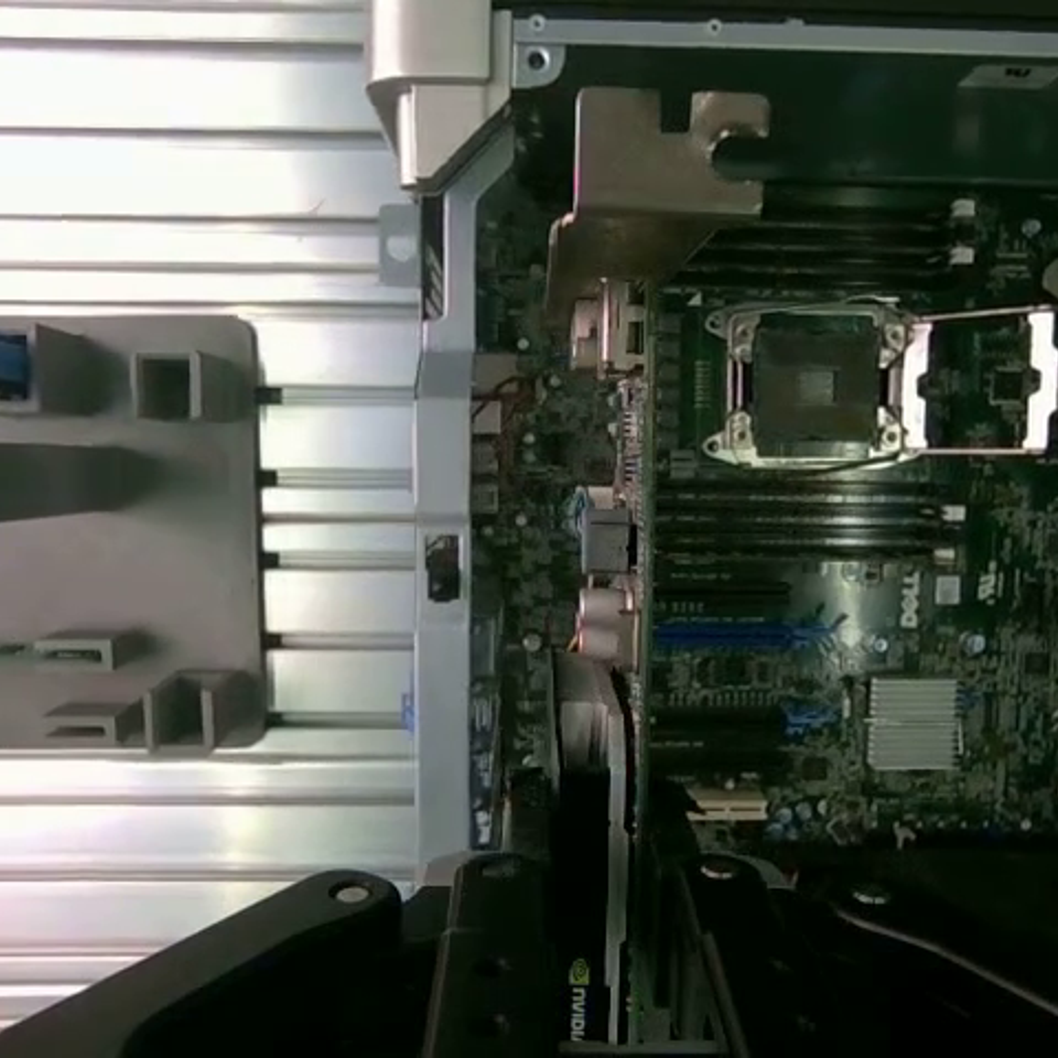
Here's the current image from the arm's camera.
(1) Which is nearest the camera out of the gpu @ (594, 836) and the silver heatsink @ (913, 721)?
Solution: gpu
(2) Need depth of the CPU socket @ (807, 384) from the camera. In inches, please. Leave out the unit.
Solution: 15.7
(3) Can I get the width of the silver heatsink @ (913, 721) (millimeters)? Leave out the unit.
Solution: 43
